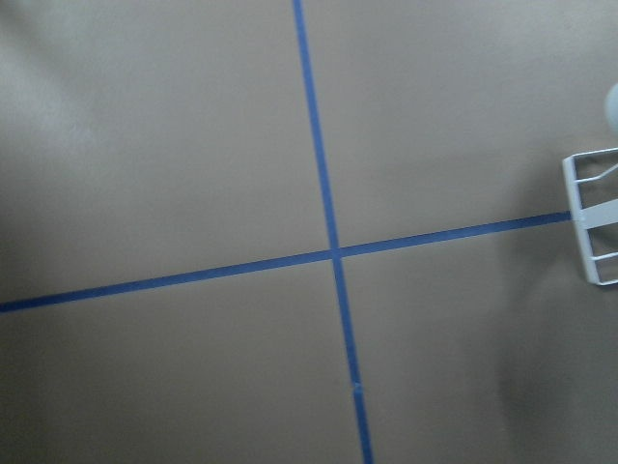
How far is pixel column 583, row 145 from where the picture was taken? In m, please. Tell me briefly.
0.465 m.

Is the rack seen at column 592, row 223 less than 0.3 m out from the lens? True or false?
false

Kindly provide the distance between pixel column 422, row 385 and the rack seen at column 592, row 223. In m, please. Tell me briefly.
About 0.233 m.

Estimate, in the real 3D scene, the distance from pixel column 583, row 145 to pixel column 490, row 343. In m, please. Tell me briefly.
Around 0.227 m, point to point.

